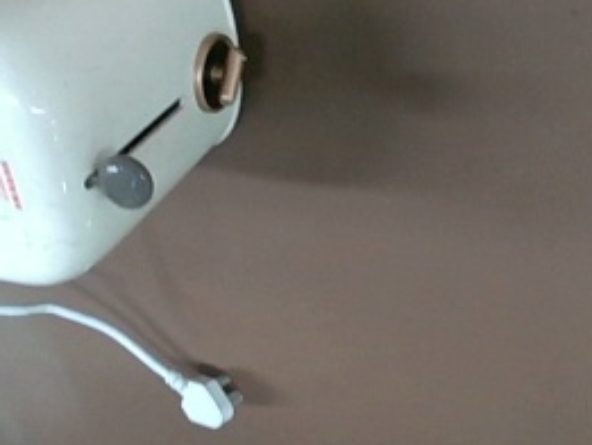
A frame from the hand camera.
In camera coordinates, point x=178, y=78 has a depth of 41 cm.
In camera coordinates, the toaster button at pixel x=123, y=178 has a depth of 36 cm.
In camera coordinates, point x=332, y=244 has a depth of 53 cm.
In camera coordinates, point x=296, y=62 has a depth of 47 cm.
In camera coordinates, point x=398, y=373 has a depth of 57 cm.
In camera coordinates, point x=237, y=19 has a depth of 47 cm.
